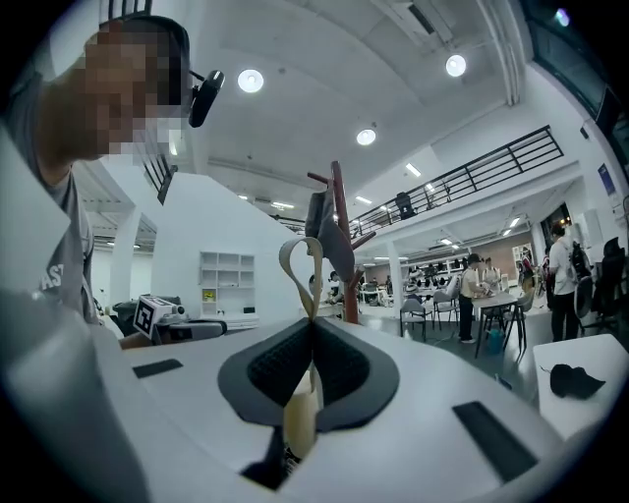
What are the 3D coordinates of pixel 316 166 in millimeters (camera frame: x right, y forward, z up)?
(62, 4495, 2664)

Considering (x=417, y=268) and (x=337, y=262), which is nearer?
(x=337, y=262)

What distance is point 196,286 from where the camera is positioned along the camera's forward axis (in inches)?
80.41

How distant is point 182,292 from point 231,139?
4047 mm

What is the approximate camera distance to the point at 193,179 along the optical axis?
7.639 feet

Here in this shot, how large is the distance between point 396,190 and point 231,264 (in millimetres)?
5687

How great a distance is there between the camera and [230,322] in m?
2.006

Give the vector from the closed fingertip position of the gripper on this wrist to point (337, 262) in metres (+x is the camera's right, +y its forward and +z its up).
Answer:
(0.059, 0.230, 0.019)

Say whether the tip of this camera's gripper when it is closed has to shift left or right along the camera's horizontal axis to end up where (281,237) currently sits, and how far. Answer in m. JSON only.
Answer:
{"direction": "left", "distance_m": 0.716}

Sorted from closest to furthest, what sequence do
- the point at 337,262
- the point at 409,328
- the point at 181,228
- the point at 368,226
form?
the point at 337,262
the point at 181,228
the point at 409,328
the point at 368,226

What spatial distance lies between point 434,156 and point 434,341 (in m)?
4.631

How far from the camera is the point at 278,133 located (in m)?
3.346

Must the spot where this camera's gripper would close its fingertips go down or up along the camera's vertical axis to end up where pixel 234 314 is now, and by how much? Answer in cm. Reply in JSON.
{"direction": "down", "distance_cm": 110.2}

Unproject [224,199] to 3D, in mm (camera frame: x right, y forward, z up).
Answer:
(-1799, 2623, 961)

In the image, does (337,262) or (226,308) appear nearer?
(337,262)

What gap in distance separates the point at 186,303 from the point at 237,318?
0.902m

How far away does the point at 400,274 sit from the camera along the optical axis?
11.990 ft

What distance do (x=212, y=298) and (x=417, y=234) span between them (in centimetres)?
472.4

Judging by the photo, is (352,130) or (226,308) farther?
(352,130)

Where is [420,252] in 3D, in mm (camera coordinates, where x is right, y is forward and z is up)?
(3528, 4397, -162)

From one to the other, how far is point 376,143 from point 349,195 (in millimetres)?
2331

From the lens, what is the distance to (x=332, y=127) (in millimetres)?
3180

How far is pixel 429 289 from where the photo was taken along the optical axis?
3.148 m

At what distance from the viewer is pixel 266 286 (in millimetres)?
2712

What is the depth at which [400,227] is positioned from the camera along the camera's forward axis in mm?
3634

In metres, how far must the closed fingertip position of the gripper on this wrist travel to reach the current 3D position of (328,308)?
3.184

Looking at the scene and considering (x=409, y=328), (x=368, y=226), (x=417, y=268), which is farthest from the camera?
(x=368, y=226)
